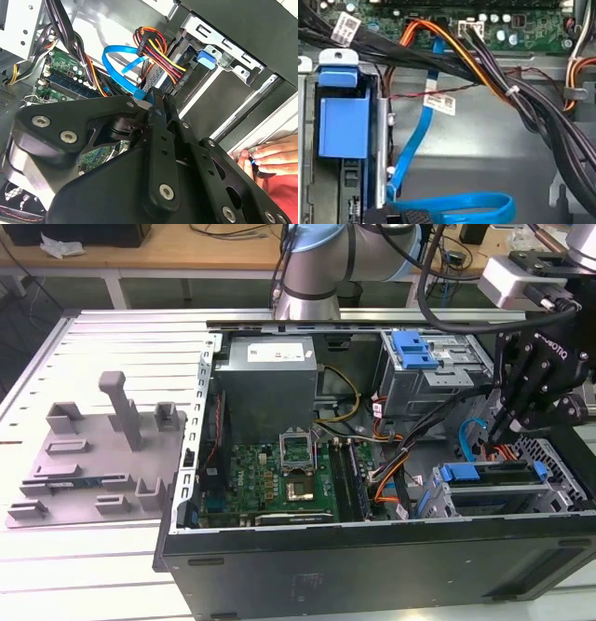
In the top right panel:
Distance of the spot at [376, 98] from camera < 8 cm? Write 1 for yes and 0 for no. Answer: 0
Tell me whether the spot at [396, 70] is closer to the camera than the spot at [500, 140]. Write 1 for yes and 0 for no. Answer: 1
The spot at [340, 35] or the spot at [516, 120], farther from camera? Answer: spot at [516, 120]
